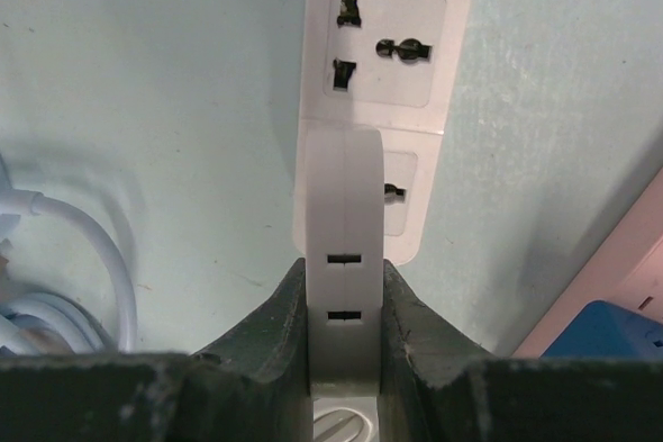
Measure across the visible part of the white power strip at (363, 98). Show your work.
Actual size ~ 4.8 cm
Opposite edges: (301, 95), (448, 104)
Size in the image = sqrt((448 - 301)**2 + (104 - 95)**2) = 147 px
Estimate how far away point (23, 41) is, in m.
0.18
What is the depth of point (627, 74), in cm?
18.1
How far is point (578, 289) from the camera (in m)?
0.22
